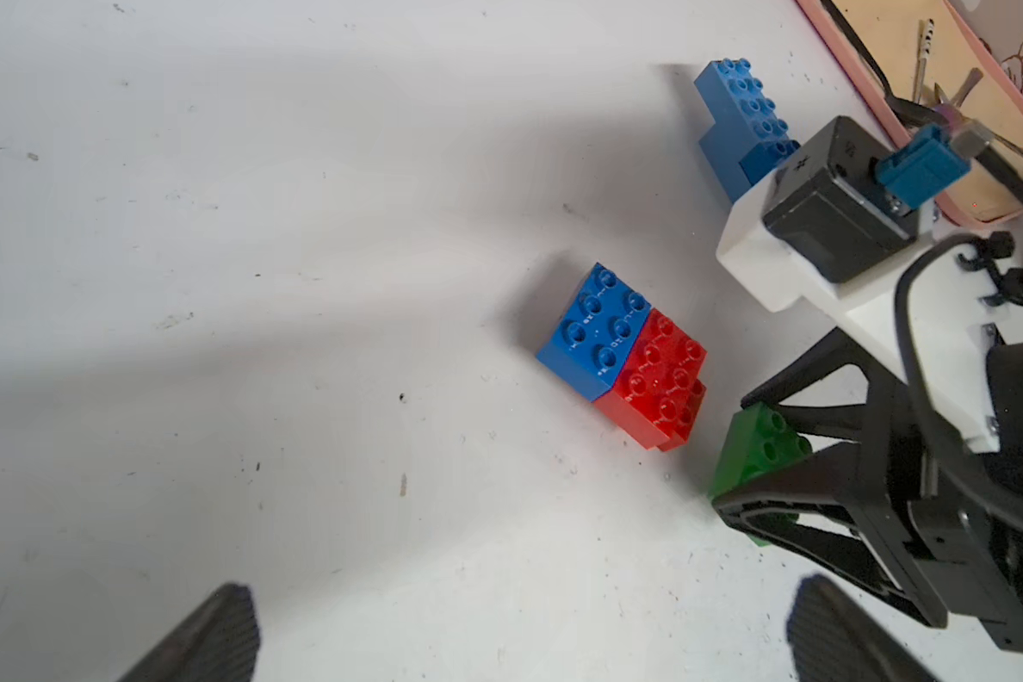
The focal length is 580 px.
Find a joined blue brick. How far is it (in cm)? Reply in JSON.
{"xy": [587, 348], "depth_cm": 25.0}
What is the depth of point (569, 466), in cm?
26.0
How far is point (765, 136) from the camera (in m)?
0.36
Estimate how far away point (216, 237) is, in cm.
24.6
